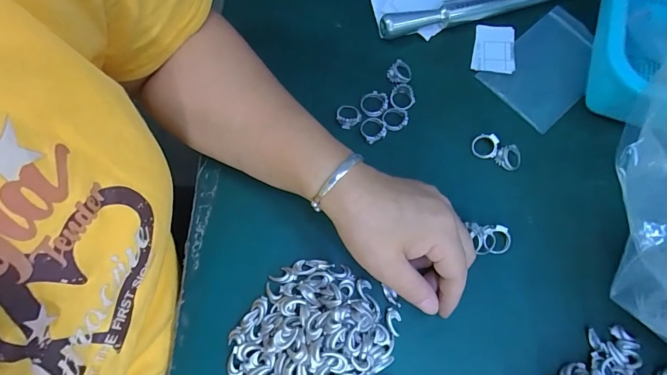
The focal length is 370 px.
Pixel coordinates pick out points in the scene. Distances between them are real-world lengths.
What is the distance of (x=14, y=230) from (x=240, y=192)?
16.2 centimetres

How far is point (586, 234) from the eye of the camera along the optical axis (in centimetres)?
29.4

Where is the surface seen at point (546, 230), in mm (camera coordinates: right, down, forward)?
(171, 34, 297)

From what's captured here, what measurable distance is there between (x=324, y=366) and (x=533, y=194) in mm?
213

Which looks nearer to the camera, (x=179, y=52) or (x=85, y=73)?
(x=85, y=73)

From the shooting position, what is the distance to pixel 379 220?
23.5 cm

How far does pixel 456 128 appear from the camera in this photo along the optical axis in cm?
32.5

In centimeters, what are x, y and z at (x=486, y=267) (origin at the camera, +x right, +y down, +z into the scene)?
(12.0, 6.2, 28.9)

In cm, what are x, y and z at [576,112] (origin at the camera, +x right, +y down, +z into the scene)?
(21.4, -6.6, 32.6)

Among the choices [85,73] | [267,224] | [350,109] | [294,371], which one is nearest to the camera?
[85,73]

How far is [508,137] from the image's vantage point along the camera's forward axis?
317 mm

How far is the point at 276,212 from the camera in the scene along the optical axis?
0.29m

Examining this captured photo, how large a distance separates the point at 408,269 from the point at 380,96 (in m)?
0.16

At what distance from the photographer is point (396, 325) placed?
0.28 meters

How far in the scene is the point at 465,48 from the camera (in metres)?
0.35

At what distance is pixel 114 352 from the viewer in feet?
0.64

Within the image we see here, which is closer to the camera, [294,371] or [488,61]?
[294,371]

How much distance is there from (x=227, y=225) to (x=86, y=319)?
125mm

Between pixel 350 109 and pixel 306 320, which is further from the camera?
pixel 350 109

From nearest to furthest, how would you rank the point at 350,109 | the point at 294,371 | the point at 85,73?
the point at 85,73
the point at 294,371
the point at 350,109

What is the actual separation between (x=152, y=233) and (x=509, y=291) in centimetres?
25.5

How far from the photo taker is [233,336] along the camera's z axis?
0.878ft

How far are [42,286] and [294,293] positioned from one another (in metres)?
0.16
